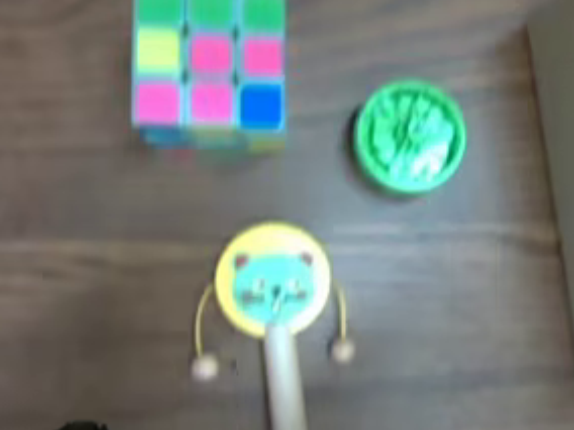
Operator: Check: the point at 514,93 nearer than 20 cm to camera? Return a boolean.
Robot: false
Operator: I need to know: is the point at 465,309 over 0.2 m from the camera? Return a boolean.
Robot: true
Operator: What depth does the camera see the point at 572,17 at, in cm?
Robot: 27.5 cm
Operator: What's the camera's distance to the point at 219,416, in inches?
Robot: 12.1 in
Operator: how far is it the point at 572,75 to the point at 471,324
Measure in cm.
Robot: 12.9 cm
